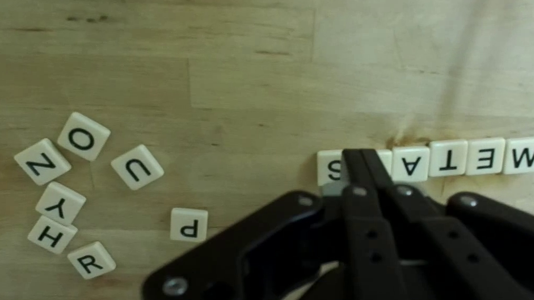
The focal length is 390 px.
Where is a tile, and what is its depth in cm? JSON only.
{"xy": [44, 164], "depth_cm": 18.6}
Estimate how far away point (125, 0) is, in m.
0.163
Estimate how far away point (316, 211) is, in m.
0.118
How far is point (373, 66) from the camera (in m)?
0.178
